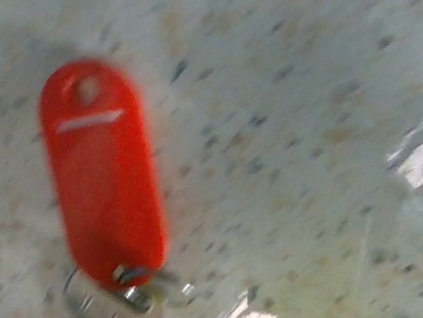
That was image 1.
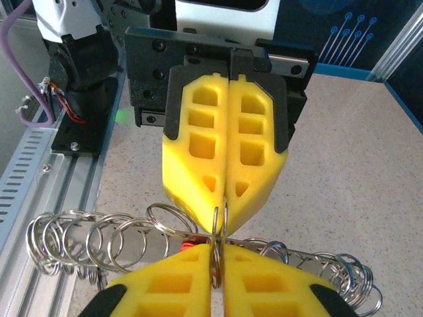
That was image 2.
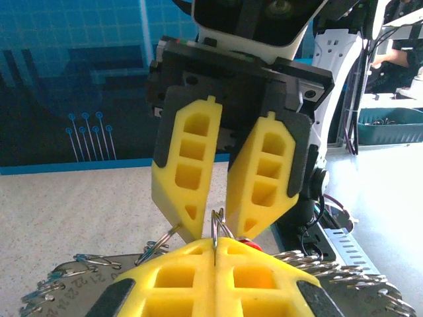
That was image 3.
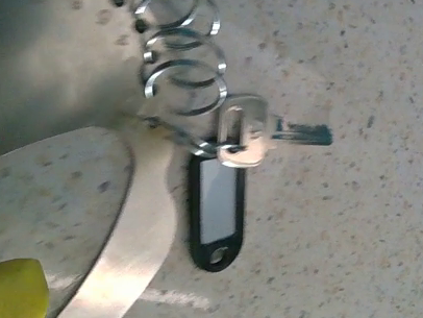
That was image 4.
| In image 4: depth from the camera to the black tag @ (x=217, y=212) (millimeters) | 145 |
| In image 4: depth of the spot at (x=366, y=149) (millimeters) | 171 |
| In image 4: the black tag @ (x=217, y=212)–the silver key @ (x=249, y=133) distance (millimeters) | 30 |
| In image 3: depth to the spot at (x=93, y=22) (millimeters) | 586 |
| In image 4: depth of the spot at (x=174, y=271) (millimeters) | 144 |
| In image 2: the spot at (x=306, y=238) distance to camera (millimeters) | 387 |
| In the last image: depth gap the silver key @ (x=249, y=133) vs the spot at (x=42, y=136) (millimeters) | 29 |
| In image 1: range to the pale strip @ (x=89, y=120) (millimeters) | 88 |
